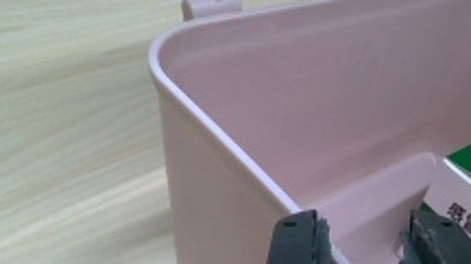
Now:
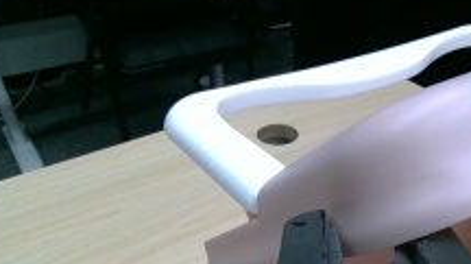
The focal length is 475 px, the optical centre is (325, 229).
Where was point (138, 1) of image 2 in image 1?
out of view
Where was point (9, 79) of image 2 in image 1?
out of view
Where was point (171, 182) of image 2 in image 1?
[95, 4]
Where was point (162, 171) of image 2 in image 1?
out of view
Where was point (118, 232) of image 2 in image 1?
[22, 49]
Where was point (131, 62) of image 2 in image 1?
out of view
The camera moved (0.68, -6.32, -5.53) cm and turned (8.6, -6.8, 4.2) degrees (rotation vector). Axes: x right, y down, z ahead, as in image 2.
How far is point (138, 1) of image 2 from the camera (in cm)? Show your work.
In image 1: out of view, so can't triangulate
Estimated depth ≈ 126.3 cm
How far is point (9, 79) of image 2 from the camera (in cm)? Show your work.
In image 1: out of view, so can't triangulate
Estimated depth ≈ 167.6 cm
